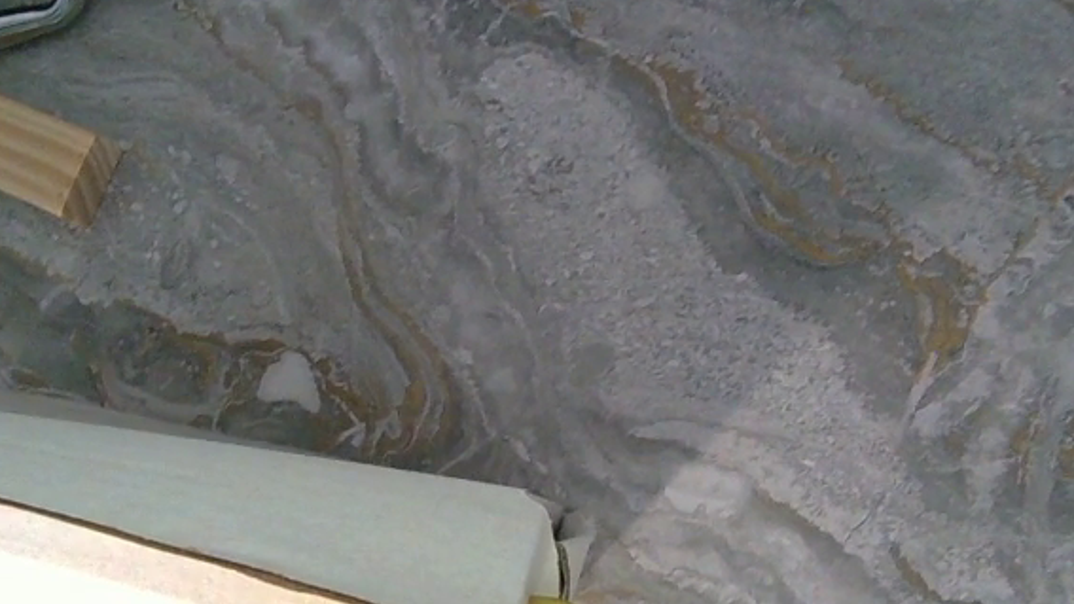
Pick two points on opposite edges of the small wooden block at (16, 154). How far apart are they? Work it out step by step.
True size ≈ 3.0 cm
Edges: (0, 192), (37, 109)
Apparent size = sqrt((37 - 0)^2 + (192 - 109)^2) = 91 px
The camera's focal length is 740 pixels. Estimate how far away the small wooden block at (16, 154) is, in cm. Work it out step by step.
Depth = focal length * true size / apparent size = 740 * 3.0 / 91 = 24.4 cm
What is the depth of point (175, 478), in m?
0.092
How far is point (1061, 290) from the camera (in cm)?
21.1
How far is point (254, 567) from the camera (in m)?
0.083
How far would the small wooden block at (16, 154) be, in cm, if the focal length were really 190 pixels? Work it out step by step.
Depth = focal length * true size / apparent size = 190 * 3.0 / 91 = 6.3 cm
